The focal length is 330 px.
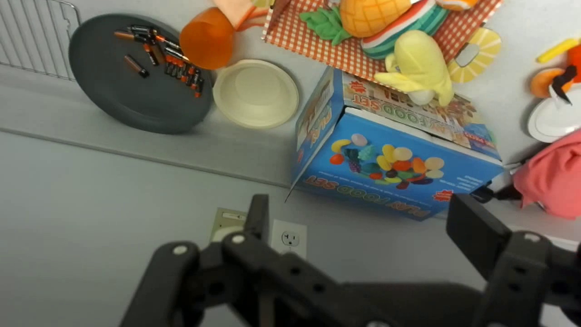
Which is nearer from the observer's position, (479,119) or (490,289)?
(490,289)

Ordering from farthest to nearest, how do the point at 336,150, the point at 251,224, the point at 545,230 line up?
the point at 545,230 > the point at 336,150 > the point at 251,224

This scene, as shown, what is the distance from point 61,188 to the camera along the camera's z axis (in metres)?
0.579

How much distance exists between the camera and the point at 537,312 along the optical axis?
76 millimetres

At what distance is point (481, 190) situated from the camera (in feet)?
2.506

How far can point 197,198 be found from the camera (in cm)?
63.3

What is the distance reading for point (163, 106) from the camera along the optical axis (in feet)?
2.116

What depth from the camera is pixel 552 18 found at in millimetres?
501

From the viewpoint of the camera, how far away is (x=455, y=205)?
15.1 centimetres

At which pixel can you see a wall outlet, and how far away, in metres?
(289, 239), 0.625 metres

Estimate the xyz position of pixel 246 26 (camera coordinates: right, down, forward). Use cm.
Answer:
(-7.0, -21.1, 51.0)

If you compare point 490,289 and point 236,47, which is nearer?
point 490,289

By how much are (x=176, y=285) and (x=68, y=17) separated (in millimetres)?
617

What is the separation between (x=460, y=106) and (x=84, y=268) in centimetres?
66.4

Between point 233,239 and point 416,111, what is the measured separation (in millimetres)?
446

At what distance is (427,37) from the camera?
1.347 feet

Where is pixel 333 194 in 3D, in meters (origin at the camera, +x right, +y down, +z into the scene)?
(0.072, 0.052, 0.574)

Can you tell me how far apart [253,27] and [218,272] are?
0.492 m
